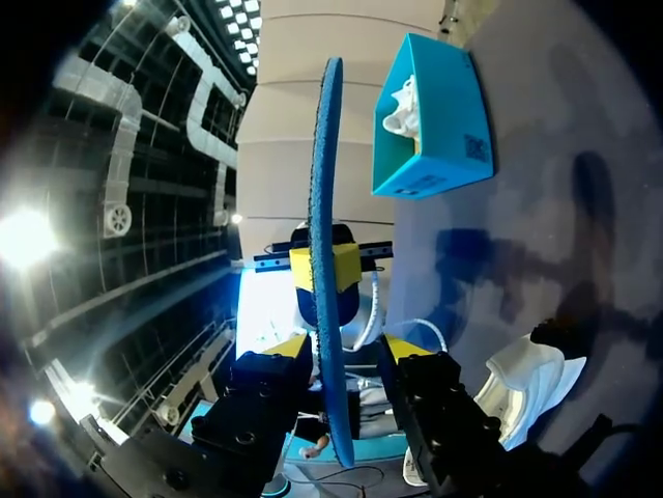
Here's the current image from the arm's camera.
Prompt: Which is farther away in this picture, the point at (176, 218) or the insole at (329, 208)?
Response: The point at (176, 218)

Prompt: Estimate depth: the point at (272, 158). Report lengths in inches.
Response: ~63.5in

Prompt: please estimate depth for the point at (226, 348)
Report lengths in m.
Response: ~5.667m

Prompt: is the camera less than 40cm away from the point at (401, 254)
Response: No

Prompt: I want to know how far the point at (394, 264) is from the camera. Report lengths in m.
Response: ~0.861m

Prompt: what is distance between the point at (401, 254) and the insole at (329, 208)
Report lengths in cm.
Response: ~71.1cm

